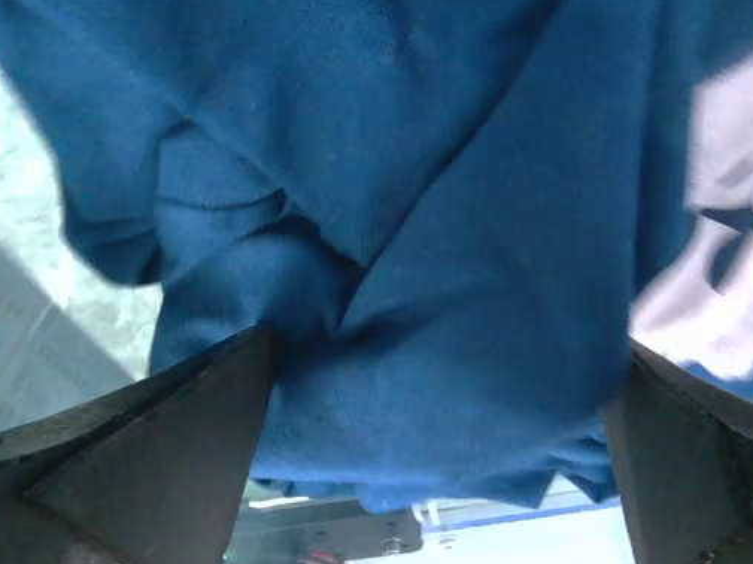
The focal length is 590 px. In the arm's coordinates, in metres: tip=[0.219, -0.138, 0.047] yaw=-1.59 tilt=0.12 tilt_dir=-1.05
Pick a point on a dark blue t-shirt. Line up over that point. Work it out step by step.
Dark blue t-shirt: pixel (455, 136)
Where the gripper would land: (430, 339)
Offset right in the image ≈ 0.007 m
Offset up in the image ≈ 0.054 m
Image right, in the arm's axes = (cos(yaw), sin(yaw)) = (cos(-1.59), sin(-1.59)) = (-0.019, -1.000)
Image up, in the arm's axes = (-sin(yaw), cos(yaw)) = (1.000, -0.019)
Move = offset right * image right + offset up * image up = 0.007 * (-0.019, -1.000) + 0.054 * (1.000, -0.019) = (0.054, -0.008) m
Target = tip + move = (0.219, -0.138) + (0.054, -0.008) = (0.273, -0.146) m
Distance to move = sqrt(0.054^2 + (-0.008)^2) = 0.055 m
Lined up before the move (within 0.02 m)? 0.055 >= 0.02, so no
